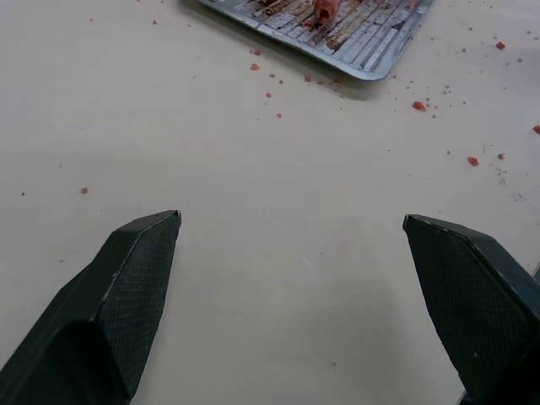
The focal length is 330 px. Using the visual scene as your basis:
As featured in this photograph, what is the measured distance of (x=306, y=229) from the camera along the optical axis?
0.453 feet

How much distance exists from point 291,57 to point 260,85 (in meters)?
0.036

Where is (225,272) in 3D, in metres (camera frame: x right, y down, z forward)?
(-0.015, 0.025, 0.122)

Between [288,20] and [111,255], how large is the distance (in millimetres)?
205

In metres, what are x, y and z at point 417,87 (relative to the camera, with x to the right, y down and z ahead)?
(0.096, -0.075, 0.212)

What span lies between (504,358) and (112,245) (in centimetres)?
8.1

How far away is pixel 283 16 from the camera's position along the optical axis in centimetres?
22.2

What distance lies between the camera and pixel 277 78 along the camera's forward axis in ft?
0.619

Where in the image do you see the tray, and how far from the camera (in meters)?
[370,58], 0.215 meters

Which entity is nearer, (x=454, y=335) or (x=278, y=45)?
(x=454, y=335)

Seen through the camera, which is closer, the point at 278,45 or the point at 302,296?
the point at 302,296

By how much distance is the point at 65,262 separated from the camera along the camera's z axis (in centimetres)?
11.5

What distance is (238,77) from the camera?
18.6 cm

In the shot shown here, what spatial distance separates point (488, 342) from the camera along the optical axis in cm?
6.5

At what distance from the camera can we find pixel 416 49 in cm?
24.3

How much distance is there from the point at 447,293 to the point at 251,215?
0.079m

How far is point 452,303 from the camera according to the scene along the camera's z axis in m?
0.076

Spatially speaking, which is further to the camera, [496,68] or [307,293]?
[496,68]
